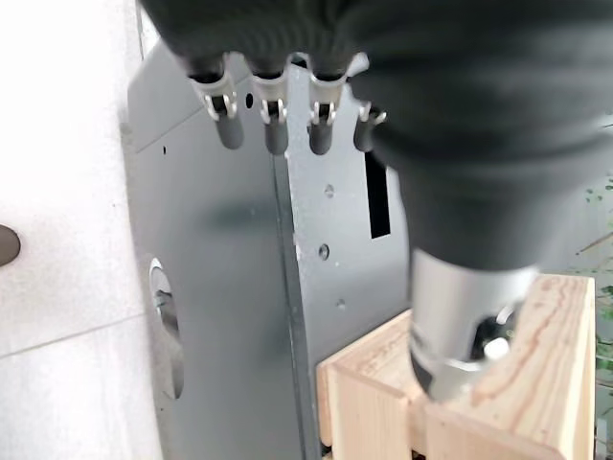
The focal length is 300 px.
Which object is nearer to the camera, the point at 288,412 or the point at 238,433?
the point at 288,412

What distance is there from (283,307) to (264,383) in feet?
0.248

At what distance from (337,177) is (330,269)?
0.232 feet

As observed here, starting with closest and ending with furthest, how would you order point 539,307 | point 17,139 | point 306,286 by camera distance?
point 306,286, point 539,307, point 17,139

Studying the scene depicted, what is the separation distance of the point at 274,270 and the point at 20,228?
413 millimetres

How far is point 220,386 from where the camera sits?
30.4cm

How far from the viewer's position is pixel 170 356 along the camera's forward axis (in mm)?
418

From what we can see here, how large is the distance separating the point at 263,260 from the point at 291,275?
31 millimetres

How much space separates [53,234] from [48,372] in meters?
0.192

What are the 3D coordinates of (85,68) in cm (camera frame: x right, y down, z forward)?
(-35.1, -27.7, 45.9)

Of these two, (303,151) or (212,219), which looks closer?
(303,151)

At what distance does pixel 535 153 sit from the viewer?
48mm

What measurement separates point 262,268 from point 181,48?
0.163 metres

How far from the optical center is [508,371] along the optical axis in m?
0.175

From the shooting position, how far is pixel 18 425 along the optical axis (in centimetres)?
38.6

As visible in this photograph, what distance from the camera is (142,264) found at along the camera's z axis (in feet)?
1.622

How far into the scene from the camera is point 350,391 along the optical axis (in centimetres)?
18.1

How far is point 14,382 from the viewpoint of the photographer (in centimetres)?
38.7

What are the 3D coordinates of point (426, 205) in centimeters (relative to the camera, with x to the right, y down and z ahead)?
(2.4, -0.9, 6.2)

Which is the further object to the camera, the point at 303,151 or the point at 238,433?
the point at 238,433

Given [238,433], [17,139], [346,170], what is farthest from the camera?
[17,139]

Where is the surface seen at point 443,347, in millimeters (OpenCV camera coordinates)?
(34, 26, 77)

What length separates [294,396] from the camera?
0.699ft
